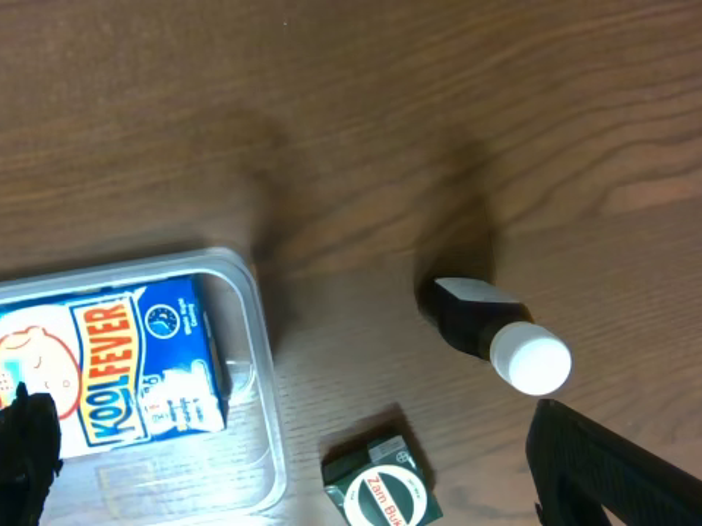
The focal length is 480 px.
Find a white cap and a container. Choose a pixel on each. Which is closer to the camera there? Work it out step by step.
White cap: pixel (528, 355), depth ≈ 21.7 cm
Container: pixel (195, 479), depth ≈ 34.8 cm
Compare the depths: 21.7 < 34.8
Closer to the camera: white cap
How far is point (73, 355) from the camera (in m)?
0.293
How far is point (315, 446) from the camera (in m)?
0.345
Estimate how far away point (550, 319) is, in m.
0.330
